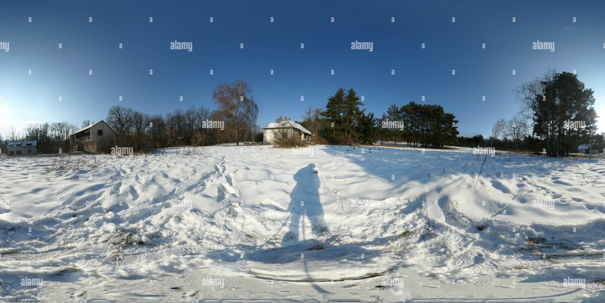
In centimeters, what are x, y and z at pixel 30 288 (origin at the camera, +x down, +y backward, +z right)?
(138, -214, -274)

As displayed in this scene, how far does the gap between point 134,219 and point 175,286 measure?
7.75ft

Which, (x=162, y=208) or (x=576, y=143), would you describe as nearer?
(x=162, y=208)

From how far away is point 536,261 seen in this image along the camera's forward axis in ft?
9.14

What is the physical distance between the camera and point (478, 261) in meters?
2.87

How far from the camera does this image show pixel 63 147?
8.11 meters

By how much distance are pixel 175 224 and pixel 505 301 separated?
4.60 metres

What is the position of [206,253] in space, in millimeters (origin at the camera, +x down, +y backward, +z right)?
(1497, -3125, -1414)

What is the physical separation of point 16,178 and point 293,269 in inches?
264

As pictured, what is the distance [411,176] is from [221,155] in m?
7.51

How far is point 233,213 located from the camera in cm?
424

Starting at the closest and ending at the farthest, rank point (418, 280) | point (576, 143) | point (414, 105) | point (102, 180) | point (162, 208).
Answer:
point (418, 280) < point (162, 208) < point (102, 180) < point (576, 143) < point (414, 105)

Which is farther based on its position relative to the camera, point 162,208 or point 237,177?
point 237,177

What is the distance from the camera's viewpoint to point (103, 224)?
3.71m

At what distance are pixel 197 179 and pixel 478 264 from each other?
5.95 meters

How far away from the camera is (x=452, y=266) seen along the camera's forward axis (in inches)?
109

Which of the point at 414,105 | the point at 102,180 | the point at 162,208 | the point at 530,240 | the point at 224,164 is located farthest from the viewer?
the point at 414,105

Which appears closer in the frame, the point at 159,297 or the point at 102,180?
the point at 159,297

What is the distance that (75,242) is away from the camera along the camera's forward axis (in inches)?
129

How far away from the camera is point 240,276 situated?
104 inches

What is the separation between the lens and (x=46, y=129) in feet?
155

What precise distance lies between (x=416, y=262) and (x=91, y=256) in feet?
14.6

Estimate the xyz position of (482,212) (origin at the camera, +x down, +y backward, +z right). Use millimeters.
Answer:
(1122, -3914, 3318)
